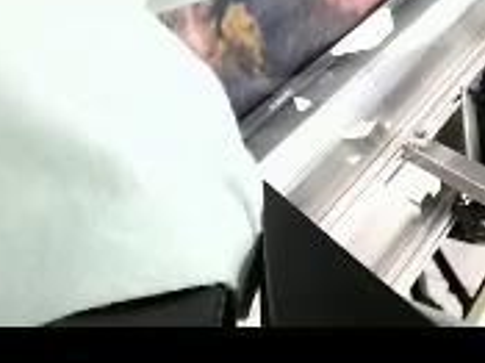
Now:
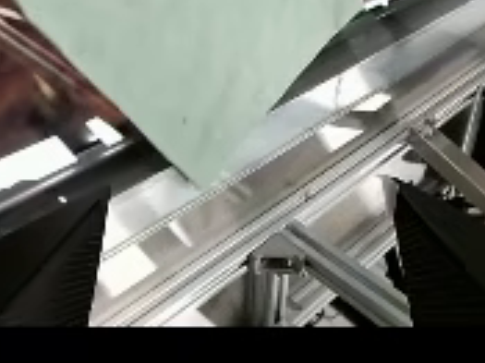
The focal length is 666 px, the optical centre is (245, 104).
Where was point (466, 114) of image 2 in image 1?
[459, 119]
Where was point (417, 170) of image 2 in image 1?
[427, 181]
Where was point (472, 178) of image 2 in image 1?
[471, 177]
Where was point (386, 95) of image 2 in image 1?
[372, 119]
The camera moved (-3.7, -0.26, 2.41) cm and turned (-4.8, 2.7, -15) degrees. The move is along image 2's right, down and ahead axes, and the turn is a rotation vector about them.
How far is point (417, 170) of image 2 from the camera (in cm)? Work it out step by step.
In image 1: (427, 181)
Lens distortion: small
With the camera's turn undone = (427, 181) rotated by (4.8, -2.7, 15) degrees = (374, 164)
Parallax in x = 374 - 417 = -43 px
Pixels from centre = 374 - 245 = 129 px
Depth = (focal length × move right - pixels from centre × move ahead) / parallax = (666 × (-3.7) - 129 × 2.41) / (-43) = (-2464.2 - 310.89) / (-43) = -2775.09 / (-43) = 64.5 cm
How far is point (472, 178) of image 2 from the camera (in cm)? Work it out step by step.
In image 1: (471, 177)
Lens distortion: small
With the camera's turn undone = (471, 177) rotated by (4.8, -2.7, 15) degrees = (416, 171)
Parallax in x = 416 - 472 = -56 px
Pixels from centre = 416 - 245 = 171 px
Depth = (focal length × move right - pixels from centre × move ahead) / parallax = (666 × (-3.7) - 171 × 2.41) / (-56) = (-2464.2 - 412.11) / (-56) = -2876.31 / (-56) = 51.4 cm
